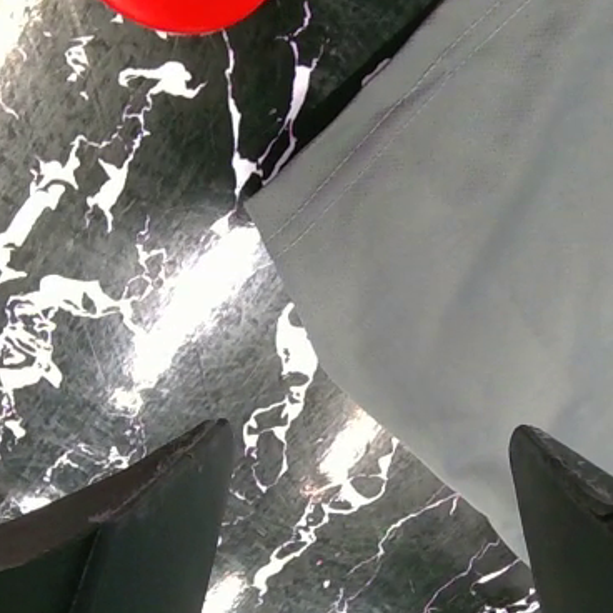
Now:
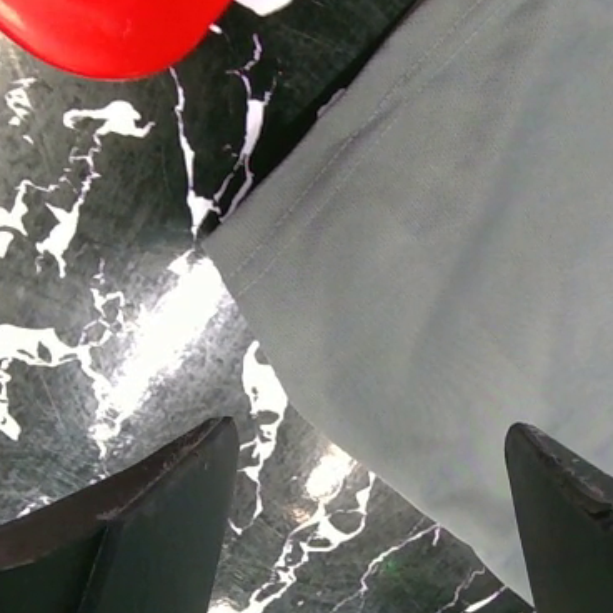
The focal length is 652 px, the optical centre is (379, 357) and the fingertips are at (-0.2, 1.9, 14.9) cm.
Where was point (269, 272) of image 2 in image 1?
[307, 235]
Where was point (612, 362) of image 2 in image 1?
out of view
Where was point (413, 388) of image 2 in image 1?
[441, 358]
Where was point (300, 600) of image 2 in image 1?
[319, 560]
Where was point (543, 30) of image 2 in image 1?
[588, 7]
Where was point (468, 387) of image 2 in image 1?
[494, 360]
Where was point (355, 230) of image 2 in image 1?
[393, 199]
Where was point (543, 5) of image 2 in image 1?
out of view
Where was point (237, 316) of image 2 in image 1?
[274, 278]
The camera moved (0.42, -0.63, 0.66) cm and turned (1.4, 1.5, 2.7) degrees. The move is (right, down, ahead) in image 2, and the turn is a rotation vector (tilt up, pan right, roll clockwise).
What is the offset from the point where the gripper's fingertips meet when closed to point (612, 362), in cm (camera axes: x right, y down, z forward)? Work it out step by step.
Match in image 1: out of view, so can't triangulate
Depth ≈ 28.9 cm
Right of the camera = (x - centre x) · depth / focal length = (612 - 379) · 28.9 / 652 = 10.3 cm
Down from the camera = (y - centre y) · depth / focal length = (362 - 357) · 28.9 / 652 = 0.2 cm
Offset = (right, down, depth) - fingertips = (10.3, 0.2, 28.9) - (-0.2, 1.9, 14.9) = (10.5, -1.7, 14.0) cm
Would the fingertips close on that exact spot? no
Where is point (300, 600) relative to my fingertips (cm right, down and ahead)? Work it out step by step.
Match in image 1: (319, 560)
Lens distortion: small
Corrected for the turn = (319, 560) rotated by (-1.4, -1.5, -2.7) degrees = (311, 581)
Disparity in y = 581 - 600 = -19 px
Pixels from centre = 581 - 357 = 224 px
Depth = (focal length · move down - pixels from centre · move ahead) / disparity = (652 · (-0.63) - 224 · 0.66) / (-19) = (-410.76 - 147.84) / (-19) = -558.6 / (-19) = 29.4 cm
Right of the camera = (x - centre x) · depth / focal length = (300 - 379) · 29.4 / 652 = -3.6 cm
Down from the camera = (y - centre y) · depth / focal length = (600 - 357) · 29.4 / 652 = 11.0 cm
Offset = (right, down, depth) - fingertips = (-3.6, 11.0, 29.4) - (-0.2, 1.9, 14.9) = (-3.4, 9.1, 14.5) cm
Would the fingertips close on that exact spot? no
